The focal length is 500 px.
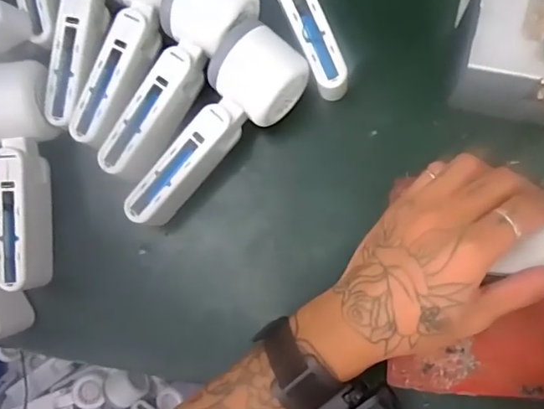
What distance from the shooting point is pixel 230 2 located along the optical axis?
36.5cm

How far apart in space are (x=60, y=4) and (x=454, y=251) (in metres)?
0.322

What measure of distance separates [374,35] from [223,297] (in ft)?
0.787

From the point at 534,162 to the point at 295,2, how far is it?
21.2 cm

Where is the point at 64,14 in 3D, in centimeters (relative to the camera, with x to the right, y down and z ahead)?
(-14.5, -13.3, 38.2)

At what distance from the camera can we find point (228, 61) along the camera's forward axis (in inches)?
14.22

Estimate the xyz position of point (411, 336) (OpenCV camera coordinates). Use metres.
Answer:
(0.083, 0.078, 0.285)

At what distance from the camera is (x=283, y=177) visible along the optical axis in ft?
1.256

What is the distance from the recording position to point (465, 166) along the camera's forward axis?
0.299m

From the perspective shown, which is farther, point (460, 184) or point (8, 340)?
point (8, 340)

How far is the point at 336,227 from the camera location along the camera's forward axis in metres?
0.376

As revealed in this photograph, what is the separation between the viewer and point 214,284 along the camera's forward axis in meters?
0.410

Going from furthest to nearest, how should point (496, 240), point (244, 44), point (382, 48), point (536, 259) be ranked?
1. point (382, 48)
2. point (244, 44)
3. point (536, 259)
4. point (496, 240)

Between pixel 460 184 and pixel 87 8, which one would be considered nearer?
pixel 460 184

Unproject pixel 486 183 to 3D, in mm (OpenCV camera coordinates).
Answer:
(127, -12, 288)

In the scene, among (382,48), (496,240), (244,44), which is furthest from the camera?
(382,48)

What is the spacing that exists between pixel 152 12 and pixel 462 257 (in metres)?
0.279

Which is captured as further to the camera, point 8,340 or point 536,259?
point 8,340

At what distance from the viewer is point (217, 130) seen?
360 millimetres

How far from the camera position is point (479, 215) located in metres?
0.278

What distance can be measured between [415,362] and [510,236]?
0.359ft

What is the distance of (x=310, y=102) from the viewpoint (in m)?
0.399

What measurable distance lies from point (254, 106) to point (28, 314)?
0.767 ft
